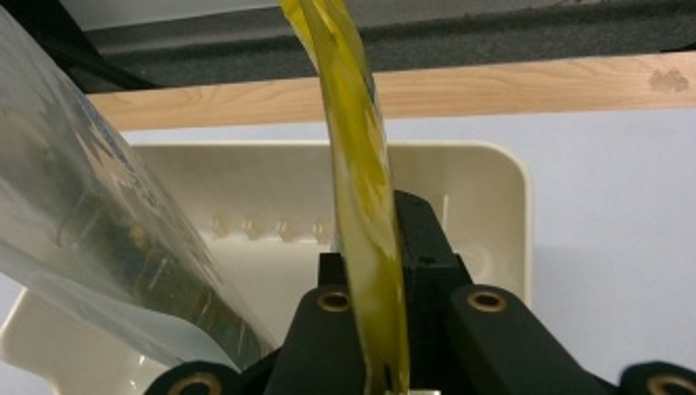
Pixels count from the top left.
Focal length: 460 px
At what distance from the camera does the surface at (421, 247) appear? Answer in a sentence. I'd say 0.085 meters.
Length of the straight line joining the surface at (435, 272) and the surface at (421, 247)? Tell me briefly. Estimated: 0.008 meters.
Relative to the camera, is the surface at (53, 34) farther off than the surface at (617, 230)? yes
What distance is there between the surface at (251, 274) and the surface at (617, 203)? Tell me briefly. Estimated: 0.231 meters.
